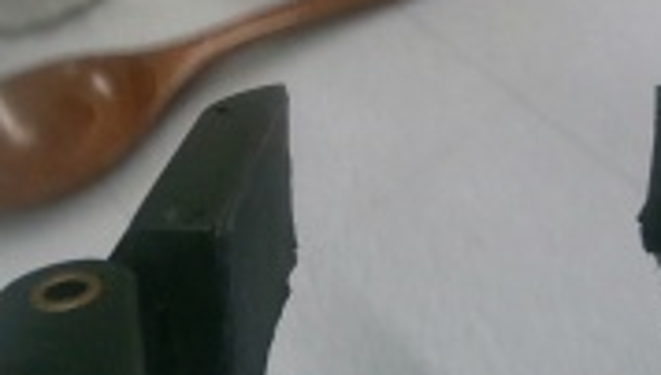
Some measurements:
<question>the spoon near (x=176, y=72) vs the point at (x=388, y=261), which is further away</question>
<answer>the spoon near (x=176, y=72)</answer>
<question>Quick one: depth of the point at (x=183, y=113) (inches)?</question>
<answer>8.3 in</answer>
<question>Guess how far the point at (x=53, y=321) is from the lens. In inches, please.</question>
<answer>2.7 in</answer>
